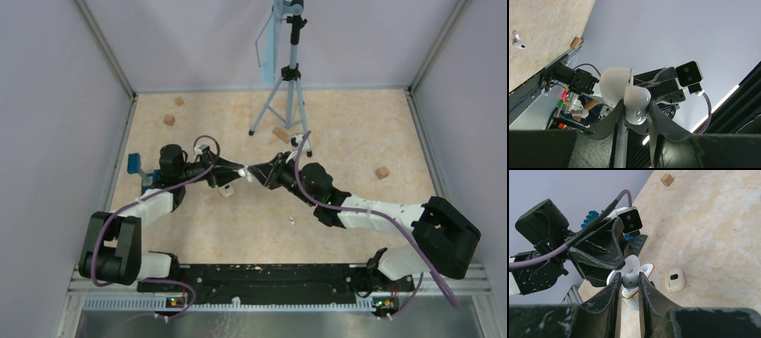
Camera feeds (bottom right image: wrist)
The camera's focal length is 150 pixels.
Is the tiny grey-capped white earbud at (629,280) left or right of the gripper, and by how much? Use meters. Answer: Left: 0.001 metres.
